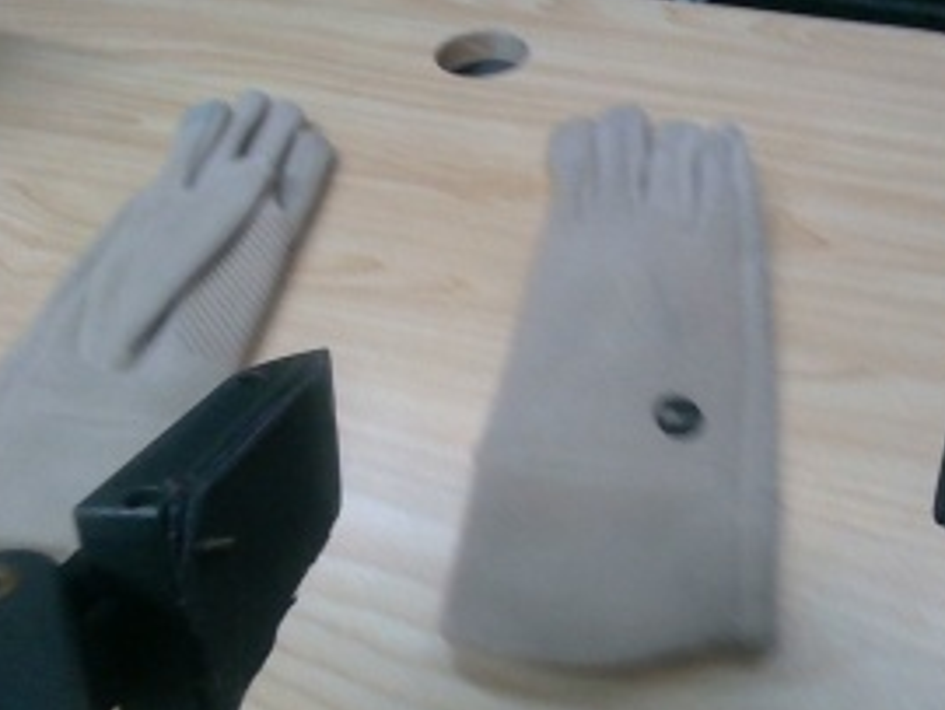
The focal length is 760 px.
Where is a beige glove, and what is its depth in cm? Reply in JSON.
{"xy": [610, 575], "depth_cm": 20.0}
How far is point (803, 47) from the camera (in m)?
0.40
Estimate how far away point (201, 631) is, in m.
0.07
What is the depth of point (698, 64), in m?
0.39
